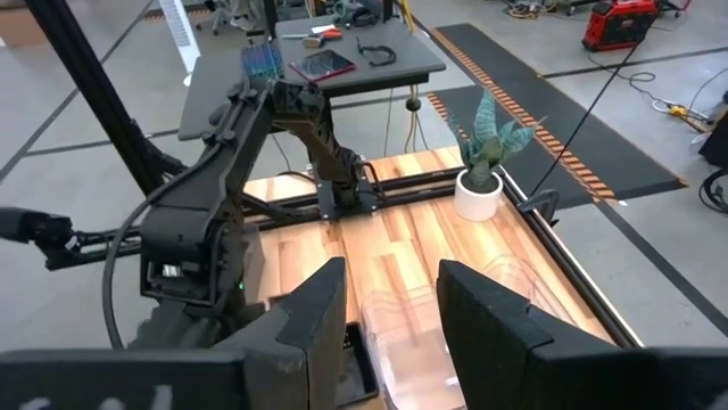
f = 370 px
**Question:** Give me the direct distance from the point at (x=30, y=146) to the point at (x=640, y=136). In meters, please. Answer in JSON.
**Answer:** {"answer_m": 4.39}

**Question:** Tell me which of the point at (x=324, y=33) and the point at (x=640, y=136) is more distant from the lens. Answer in JSON.
**Answer:** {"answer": "point at (x=640, y=136)"}

**Question:** The point at (x=30, y=146) vs the point at (x=471, y=186): is the first one nearer the camera? Answer in JSON.
**Answer:** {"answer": false}

**Question:** Compute the depth of the point at (x=534, y=185) in camera coordinates. In meters, please. Answer in JSON.
**Answer:** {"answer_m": 2.15}

**Question:** is the point at (x=714, y=243) further away than 4.3 metres from cam
Answer in JSON.
**Answer:** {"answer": false}

